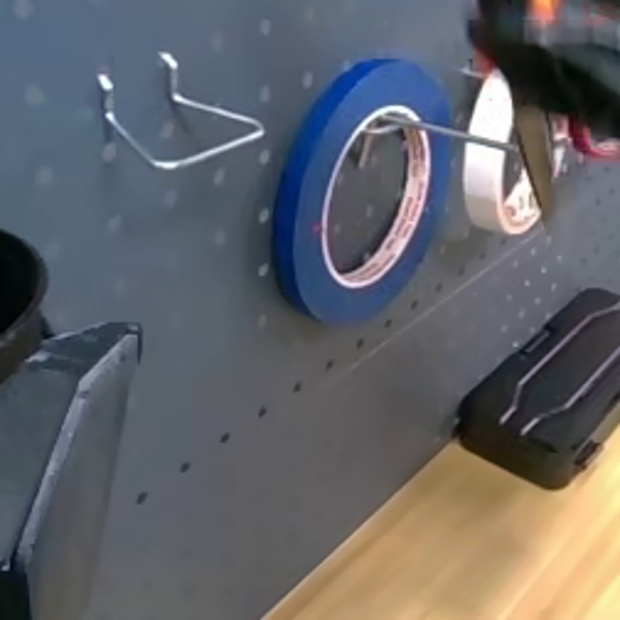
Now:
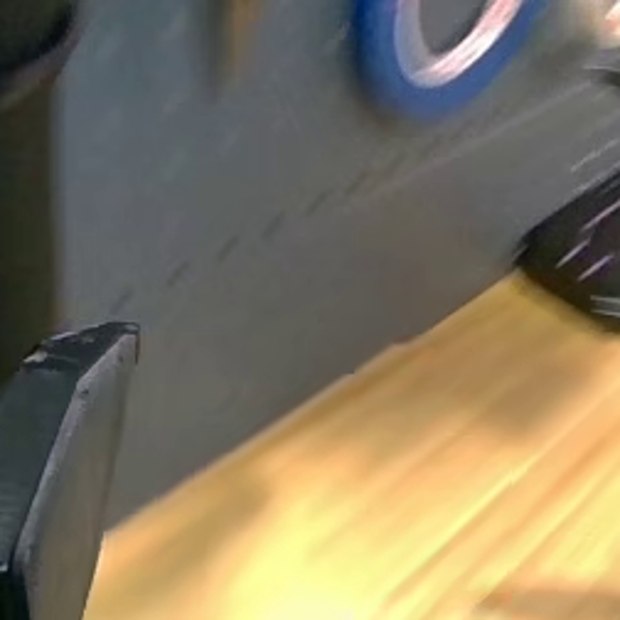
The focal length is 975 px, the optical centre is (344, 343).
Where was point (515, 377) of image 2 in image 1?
[466, 545]
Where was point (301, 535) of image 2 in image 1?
out of view
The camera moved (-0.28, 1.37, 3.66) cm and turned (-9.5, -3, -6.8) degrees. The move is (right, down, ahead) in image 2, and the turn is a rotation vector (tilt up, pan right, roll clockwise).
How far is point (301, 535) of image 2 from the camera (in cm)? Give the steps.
Match in image 1: out of view, so can't triangulate
Depth ~ 45.4 cm
